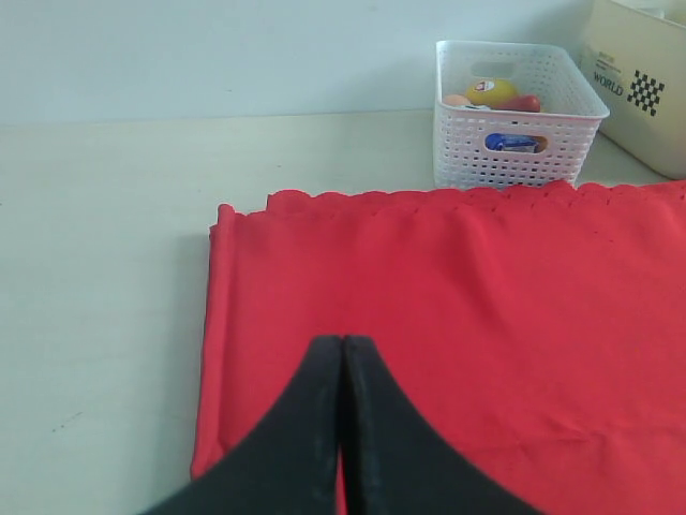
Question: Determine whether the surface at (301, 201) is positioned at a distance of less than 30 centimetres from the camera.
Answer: no

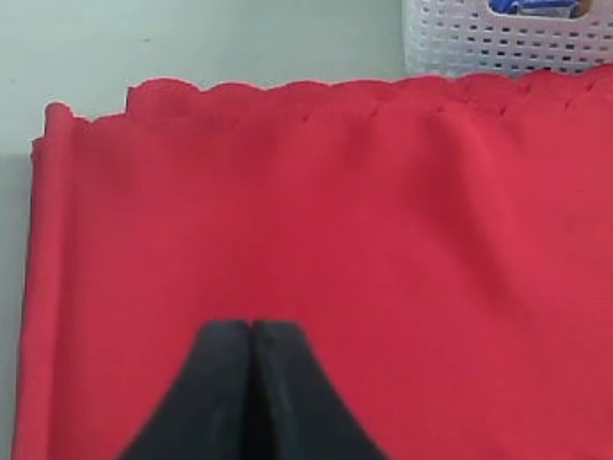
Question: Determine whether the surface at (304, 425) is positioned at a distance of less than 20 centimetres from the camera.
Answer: yes

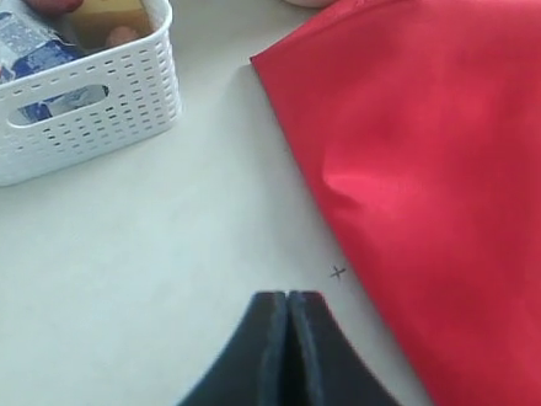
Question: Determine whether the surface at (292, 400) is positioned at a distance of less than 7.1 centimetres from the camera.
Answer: no

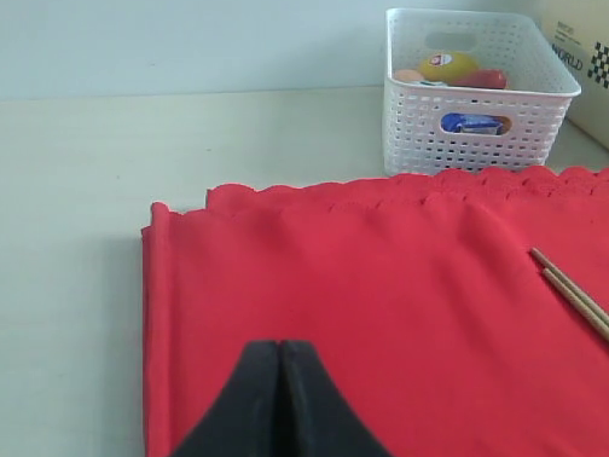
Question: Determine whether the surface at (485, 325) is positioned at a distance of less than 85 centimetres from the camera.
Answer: yes

